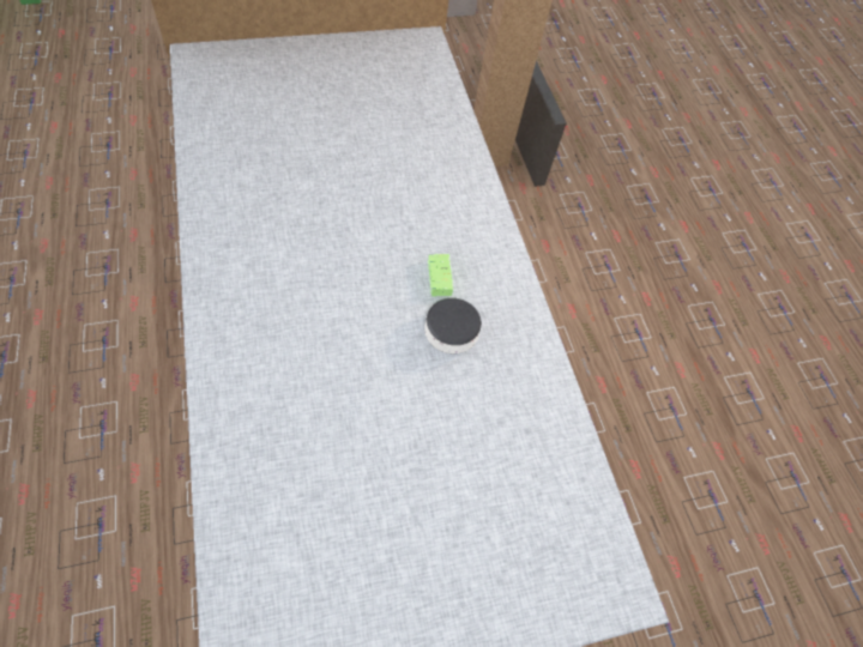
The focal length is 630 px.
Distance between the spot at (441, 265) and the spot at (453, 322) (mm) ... 118
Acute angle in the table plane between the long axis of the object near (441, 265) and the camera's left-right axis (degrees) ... 85
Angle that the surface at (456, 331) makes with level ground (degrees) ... 0
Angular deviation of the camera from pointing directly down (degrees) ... 31
